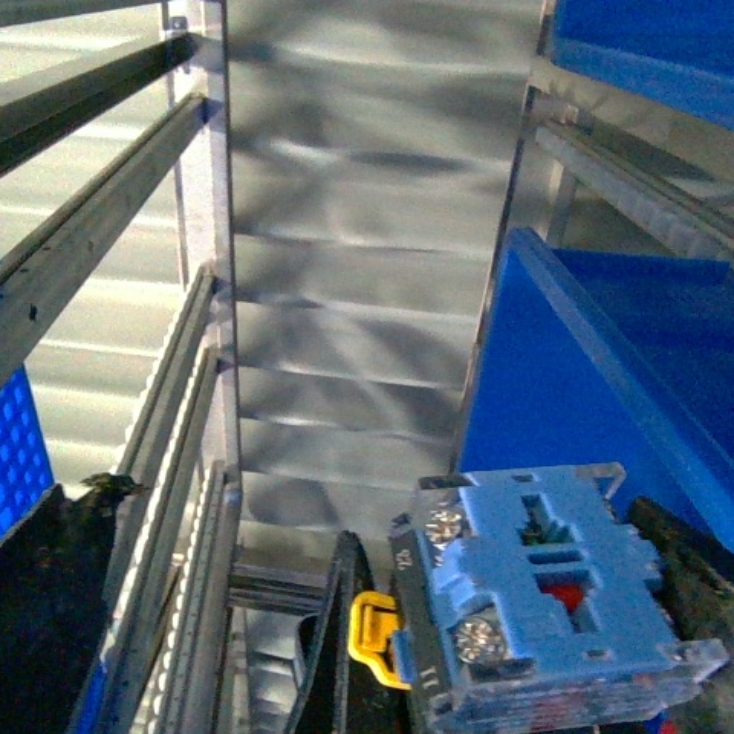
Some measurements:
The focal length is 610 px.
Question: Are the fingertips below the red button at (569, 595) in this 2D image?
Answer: No.

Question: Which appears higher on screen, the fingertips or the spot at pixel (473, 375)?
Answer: The spot at pixel (473, 375) is higher in the photo.

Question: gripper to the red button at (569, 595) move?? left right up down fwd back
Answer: It needs 2.8 cm to the right, 0.1 cm down and 1.7 cm back.

